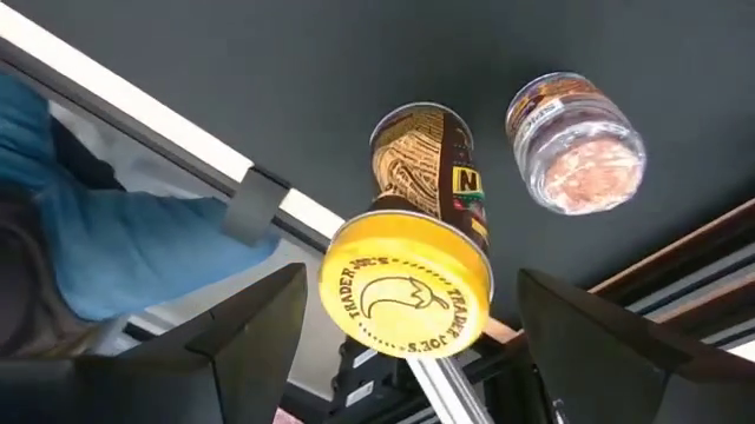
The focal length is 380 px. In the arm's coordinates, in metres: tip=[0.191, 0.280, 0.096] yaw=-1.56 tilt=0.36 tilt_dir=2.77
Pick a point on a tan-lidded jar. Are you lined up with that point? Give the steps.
Tan-lidded jar: at (572, 136)
Where the gripper would land: (415, 277)
Gap right in the image: about 0.045 m
Gap up in the image: about 0.026 m
Image right, in the arm's axes = (cos(yaw), sin(yaw)) = (cos(-1.56), sin(-1.56)) = (0.011, -1.000)
Image up, in the arm's axes = (-sin(yaw), cos(yaw)) = (1.000, 0.011)
Move = gap right * image right + gap up * image up = 0.045 * (0.011, -1.000) + 0.026 * (1.000, 0.011) = (0.026, -0.045) m
Goal = tip + move = (0.191, 0.280) + (0.026, -0.045) = (0.217, 0.235) m
Distance to move = sqrt(0.026^2 + (-0.045)^2) = 0.052 m
Lined up (within 0.02 m)? 0.052 >= 0.02, so no
